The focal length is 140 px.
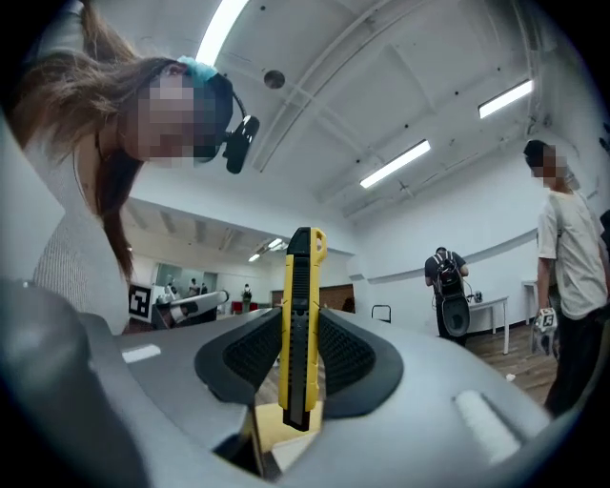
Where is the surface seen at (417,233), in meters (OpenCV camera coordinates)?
(2.135, -0.101, 2.252)

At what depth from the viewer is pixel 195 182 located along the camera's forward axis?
1.695 metres

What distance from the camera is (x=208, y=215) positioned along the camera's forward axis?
1.687 metres

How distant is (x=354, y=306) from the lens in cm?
293.6

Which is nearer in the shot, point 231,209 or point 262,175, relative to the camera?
point 231,209

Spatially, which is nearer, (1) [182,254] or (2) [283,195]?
(2) [283,195]

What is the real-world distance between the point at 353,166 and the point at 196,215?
104.51 inches

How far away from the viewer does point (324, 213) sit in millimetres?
3020

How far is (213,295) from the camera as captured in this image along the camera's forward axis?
0.747 ft

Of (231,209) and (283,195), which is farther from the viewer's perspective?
(283,195)

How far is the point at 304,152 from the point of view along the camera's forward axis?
7.125 ft

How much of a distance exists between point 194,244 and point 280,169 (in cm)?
552.6

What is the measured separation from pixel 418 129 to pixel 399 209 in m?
1.553

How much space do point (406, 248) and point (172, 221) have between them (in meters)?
6.564

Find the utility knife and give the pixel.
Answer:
[299,324]

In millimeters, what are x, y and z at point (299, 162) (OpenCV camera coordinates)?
(-54, -1358, 2360)

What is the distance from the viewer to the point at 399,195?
2.502 metres

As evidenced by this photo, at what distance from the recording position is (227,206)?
1.878 metres
